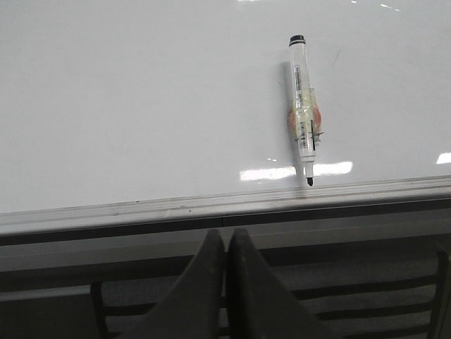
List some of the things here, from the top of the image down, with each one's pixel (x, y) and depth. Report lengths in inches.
- crumpled plastic wrapper: [312, 104], 12.5 in
- white marker pen: [302, 108], 12.1 in

